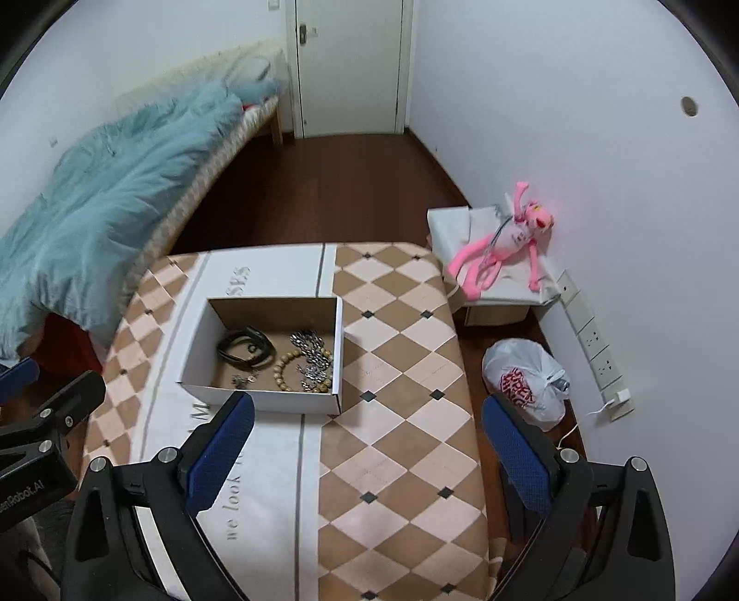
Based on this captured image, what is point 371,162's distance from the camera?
67.03 inches

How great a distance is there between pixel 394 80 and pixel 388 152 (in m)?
0.706

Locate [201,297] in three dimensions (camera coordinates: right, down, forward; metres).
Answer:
(-0.275, -0.028, 0.417)

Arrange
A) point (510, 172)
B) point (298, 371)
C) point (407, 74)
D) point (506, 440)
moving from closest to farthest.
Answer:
point (506, 440) → point (298, 371) → point (510, 172) → point (407, 74)

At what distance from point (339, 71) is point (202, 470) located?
8.086ft

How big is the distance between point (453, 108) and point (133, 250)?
1533 mm

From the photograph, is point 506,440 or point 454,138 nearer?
point 506,440

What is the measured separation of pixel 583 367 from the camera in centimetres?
62.2

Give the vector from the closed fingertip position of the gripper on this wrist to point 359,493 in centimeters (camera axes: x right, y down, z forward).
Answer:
(-1.0, 15.4, 13.3)

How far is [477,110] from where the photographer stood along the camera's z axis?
95.5 cm

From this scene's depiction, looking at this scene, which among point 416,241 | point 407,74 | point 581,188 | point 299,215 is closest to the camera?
point 581,188

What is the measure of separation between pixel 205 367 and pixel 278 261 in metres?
0.224

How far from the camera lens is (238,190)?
4.930 ft

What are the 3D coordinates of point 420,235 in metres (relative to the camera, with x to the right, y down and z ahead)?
(0.242, -0.361, 1.246)

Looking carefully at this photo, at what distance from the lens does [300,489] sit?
0.262m

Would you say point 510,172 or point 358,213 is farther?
point 358,213

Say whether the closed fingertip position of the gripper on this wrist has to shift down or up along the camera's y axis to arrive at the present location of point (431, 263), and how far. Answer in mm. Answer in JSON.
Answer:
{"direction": "up", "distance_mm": 123}

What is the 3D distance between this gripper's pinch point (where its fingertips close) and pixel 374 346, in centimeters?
24.5

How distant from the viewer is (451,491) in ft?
0.856

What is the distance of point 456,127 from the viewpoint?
1205 mm

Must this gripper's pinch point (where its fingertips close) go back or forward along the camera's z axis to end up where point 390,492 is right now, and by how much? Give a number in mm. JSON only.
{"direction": "forward", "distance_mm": 134}

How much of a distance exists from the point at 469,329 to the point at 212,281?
0.780 m

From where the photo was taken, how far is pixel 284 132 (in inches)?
78.53

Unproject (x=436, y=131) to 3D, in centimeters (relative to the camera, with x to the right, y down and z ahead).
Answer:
(43.6, -115.5, 150.0)

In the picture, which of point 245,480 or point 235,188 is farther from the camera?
point 235,188

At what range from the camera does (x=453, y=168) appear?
4.512ft

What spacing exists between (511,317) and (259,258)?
74.9 centimetres
